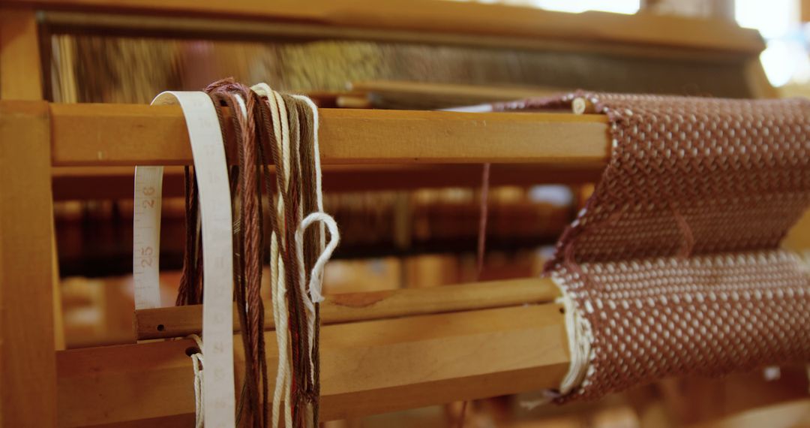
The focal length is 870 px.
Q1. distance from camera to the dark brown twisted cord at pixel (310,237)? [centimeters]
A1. Close to 33.0cm.

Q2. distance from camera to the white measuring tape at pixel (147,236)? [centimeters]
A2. Close to 34.4cm.

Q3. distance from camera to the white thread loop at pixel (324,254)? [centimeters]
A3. Close to 31.3cm.

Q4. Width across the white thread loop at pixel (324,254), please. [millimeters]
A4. It's about 14mm across.

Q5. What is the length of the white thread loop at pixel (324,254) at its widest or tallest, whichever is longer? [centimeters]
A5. Probably 3.3cm.

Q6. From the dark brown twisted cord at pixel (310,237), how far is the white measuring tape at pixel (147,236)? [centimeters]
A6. Around 6.7cm, point to point.

